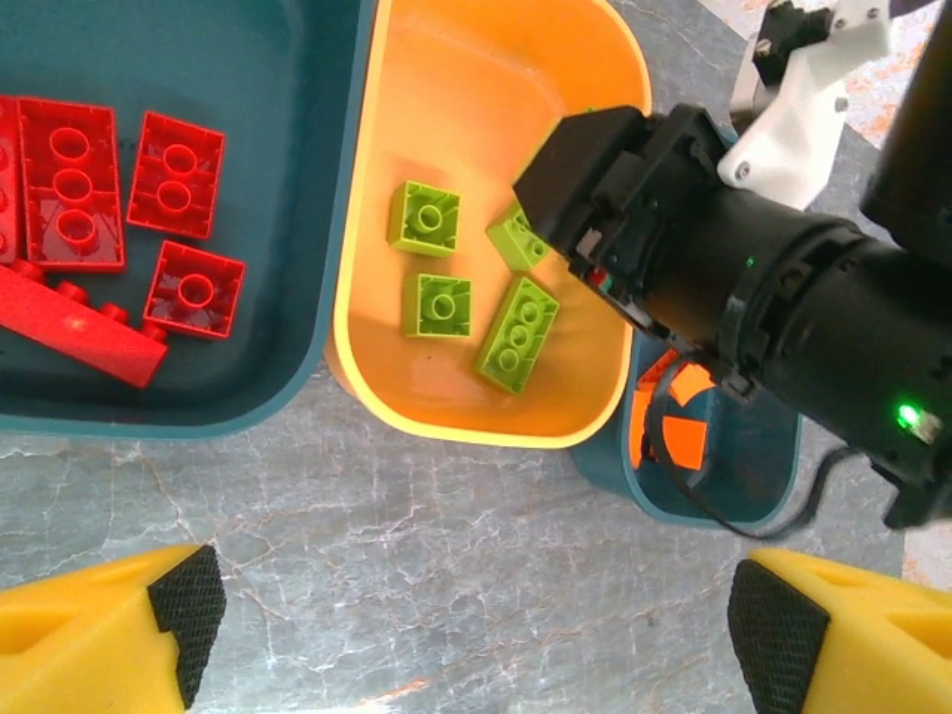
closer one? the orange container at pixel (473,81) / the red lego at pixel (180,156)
the red lego
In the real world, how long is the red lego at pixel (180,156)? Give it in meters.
0.046 meters
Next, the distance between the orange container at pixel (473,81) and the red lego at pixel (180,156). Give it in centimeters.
17.6 centimeters
